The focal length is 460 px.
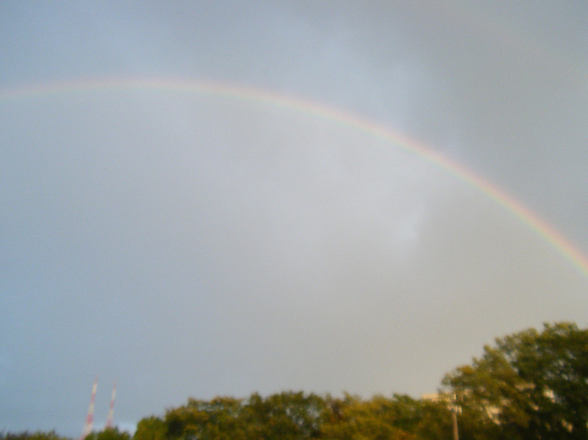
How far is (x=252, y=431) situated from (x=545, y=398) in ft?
75.4

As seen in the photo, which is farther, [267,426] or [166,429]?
[166,429]

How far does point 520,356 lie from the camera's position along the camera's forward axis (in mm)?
38189

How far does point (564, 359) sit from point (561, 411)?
12.6 ft

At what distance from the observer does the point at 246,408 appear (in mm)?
41584

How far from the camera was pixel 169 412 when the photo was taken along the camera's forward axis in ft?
158

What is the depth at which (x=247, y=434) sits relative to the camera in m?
38.0

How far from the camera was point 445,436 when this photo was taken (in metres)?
34.7

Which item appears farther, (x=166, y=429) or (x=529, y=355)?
(x=166, y=429)

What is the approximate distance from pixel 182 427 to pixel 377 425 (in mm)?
25129

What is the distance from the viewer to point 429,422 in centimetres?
3490

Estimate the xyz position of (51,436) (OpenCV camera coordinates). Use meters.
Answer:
(-30.97, 27.66, 58.84)

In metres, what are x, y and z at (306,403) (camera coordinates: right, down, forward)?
(1.05, 15.69, 39.47)

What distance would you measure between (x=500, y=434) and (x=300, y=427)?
15.3 metres

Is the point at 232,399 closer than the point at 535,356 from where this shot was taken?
No

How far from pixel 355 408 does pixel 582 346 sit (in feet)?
57.5

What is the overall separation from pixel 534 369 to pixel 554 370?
1.45 m

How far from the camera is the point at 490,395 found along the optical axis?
34.5 metres

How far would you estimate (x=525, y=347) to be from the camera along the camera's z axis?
38321 millimetres

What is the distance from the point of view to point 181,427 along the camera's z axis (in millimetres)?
47171

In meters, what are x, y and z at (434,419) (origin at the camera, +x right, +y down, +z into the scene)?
(10.79, 15.41, 35.50)
